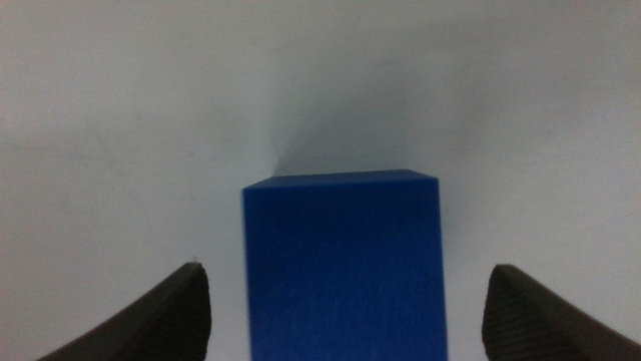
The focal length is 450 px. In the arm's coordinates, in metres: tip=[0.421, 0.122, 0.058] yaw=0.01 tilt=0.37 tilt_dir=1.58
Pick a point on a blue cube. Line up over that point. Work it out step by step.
Blue cube: at (344, 229)
Spot straight below the gripper: (341, 305)
Error right in the picture ≈ 0.000 m
Error up in the picture ≈ 0.020 m
Picture right, in the arm's axes = (cos(yaw), sin(yaw)) = (cos(0.01), sin(0.01)) = (1.000, 0.010)
Picture up, in the arm's axes = (-sin(yaw), cos(yaw)) = (-0.010, 1.000)
Move = error right × picture right + error up × picture up = 0.000 × (1.000, 0.010) + 0.020 × (-0.010, 1.000) = (0.000, 0.020) m
Goal = tip + move = (0.421, 0.122) + (0.000, 0.020) = (0.421, 0.142) m
Length of the move = √(0.000² + 0.020²) = 0.02000 m
Lined up before the move (within 0.02 m)? 0.02000 ≥ 0.02, so no
